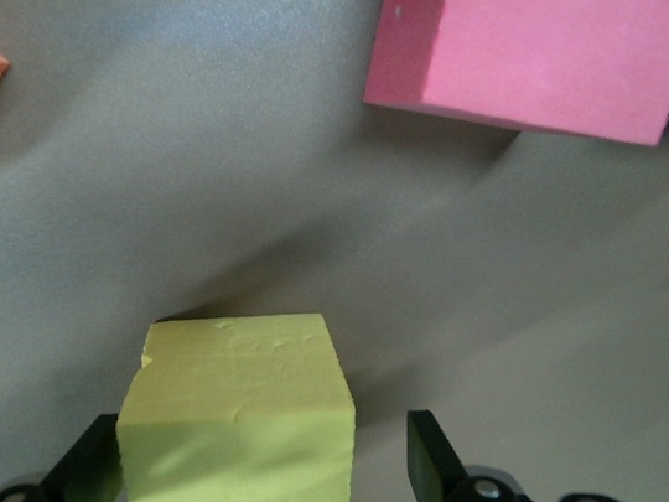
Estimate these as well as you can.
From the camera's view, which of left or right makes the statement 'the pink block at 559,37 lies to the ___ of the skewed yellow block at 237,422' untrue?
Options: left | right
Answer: left
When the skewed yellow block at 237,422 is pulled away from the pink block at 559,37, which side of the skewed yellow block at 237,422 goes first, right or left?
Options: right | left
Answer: left
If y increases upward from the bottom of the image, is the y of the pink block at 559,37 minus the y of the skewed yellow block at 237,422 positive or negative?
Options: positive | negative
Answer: positive
